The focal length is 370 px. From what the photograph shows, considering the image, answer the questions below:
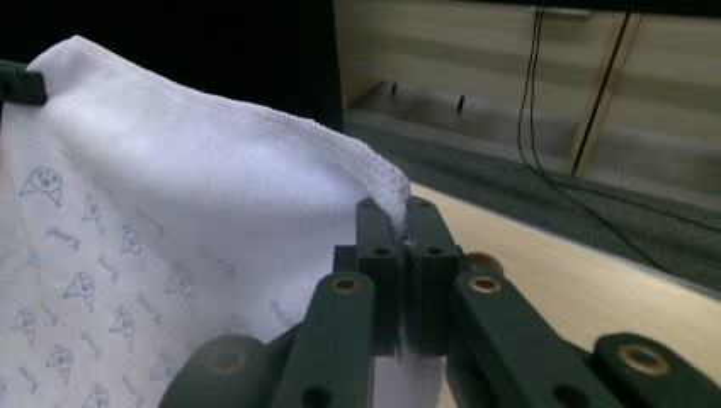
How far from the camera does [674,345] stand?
1.005ft

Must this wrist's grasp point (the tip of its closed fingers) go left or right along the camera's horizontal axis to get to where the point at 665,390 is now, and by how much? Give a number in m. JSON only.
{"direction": "right", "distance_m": 0.032}

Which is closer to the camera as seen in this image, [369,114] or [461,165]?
[461,165]

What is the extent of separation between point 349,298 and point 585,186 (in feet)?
5.093

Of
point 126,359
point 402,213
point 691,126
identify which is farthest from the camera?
point 691,126

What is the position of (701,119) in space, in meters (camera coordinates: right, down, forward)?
(1.003, -0.246, 1.079)

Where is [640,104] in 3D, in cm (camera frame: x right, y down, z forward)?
(87.5, -30.9, 114.5)

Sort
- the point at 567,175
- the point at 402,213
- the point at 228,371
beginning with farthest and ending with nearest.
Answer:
the point at 567,175 → the point at 402,213 → the point at 228,371

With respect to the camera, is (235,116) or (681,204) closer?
(235,116)

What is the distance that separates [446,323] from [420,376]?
0.64 inches

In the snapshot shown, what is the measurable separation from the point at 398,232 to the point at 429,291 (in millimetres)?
24

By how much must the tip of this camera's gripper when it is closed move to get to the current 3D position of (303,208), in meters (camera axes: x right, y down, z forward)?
(-0.029, -0.005, 0.019)

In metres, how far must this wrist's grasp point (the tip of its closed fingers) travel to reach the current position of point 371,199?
0.010

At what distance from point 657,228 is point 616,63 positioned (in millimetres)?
547

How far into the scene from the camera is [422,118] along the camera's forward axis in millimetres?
1882

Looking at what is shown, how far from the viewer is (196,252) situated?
16.4cm

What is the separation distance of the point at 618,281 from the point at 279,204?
36.5cm

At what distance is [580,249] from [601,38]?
1014 millimetres

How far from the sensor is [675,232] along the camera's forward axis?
1175 mm

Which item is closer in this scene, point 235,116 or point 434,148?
point 235,116

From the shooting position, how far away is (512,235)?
0.414 m

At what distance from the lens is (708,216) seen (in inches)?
47.34

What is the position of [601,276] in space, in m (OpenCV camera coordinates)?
(0.238, 0.072, 0.363)

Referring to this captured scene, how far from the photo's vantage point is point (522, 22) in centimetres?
118.0

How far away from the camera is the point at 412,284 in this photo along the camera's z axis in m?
0.082

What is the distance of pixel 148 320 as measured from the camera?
0.619ft

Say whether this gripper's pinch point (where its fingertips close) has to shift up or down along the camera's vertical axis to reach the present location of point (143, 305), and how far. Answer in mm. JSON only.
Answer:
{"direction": "down", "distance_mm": 46}
